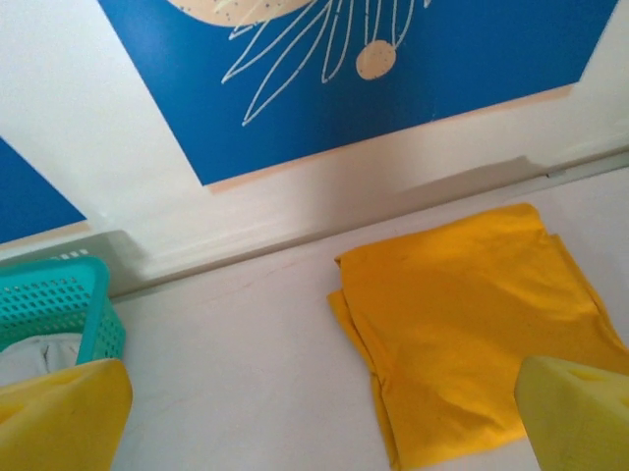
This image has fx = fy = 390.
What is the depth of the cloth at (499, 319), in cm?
40.2
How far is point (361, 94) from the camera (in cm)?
35.5
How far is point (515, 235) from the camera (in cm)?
41.9
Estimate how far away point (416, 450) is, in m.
0.346
